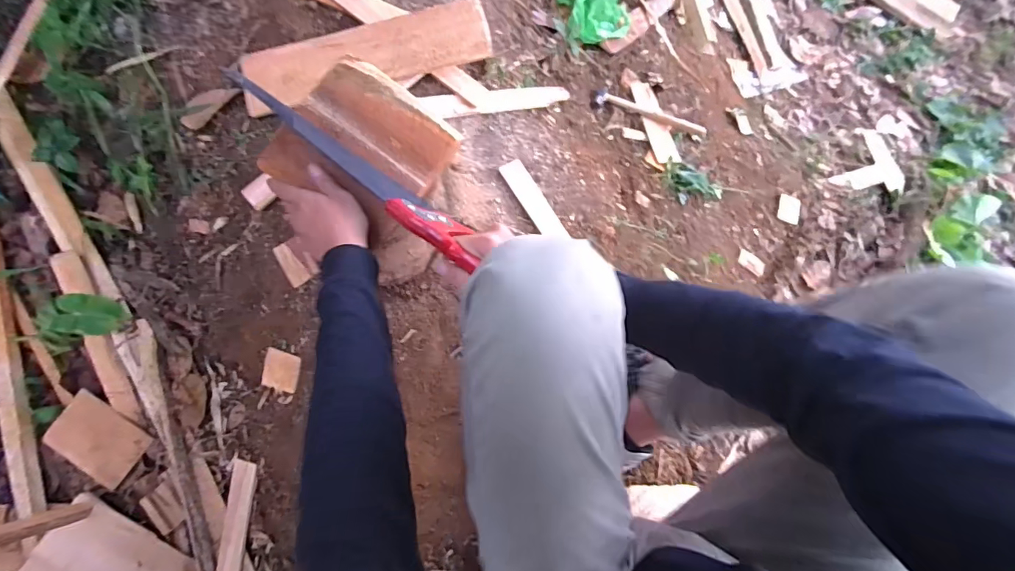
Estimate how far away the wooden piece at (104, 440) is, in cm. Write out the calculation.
Edges: (61, 412), (134, 466)
Real size ≈ 15.5 cm
Apparent size = √((134 - 61)² + (466 - 412)²) = 91 px
Focal length ≈ 470 px
Depth = focal length × real size / apparent size = 470 × 15.5 / 91 = 80.1 cm
